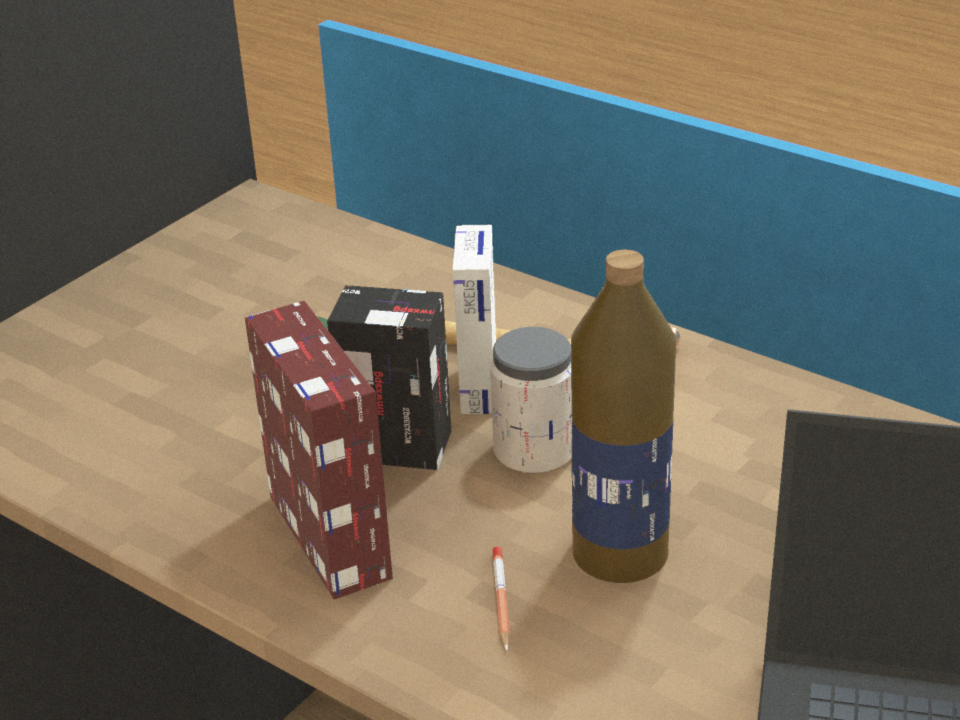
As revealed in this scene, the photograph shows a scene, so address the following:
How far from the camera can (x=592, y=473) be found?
1363 mm

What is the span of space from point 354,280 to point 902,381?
2.131ft

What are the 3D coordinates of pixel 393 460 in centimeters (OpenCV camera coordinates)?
(-8.6, 9.9, 156.9)

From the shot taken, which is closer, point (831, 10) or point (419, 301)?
point (419, 301)

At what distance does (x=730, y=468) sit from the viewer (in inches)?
61.05

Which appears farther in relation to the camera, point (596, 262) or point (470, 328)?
point (596, 262)

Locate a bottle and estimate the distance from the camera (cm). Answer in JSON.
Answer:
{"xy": [622, 428], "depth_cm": 132.4}

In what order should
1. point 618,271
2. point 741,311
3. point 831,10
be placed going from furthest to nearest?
point 831,10
point 741,311
point 618,271

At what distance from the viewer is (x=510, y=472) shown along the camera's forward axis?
1.559m

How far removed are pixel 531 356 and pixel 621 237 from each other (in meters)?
0.532

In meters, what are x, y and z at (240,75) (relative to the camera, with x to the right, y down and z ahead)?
(-0.305, -0.362, 2.017)

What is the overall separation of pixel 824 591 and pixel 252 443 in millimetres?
610

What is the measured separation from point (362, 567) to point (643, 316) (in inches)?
13.64

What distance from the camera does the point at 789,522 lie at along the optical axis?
4.282 ft

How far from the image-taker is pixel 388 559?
1422 millimetres

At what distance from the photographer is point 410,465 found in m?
1.568

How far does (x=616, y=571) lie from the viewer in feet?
4.639

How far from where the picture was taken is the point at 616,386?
1300 millimetres
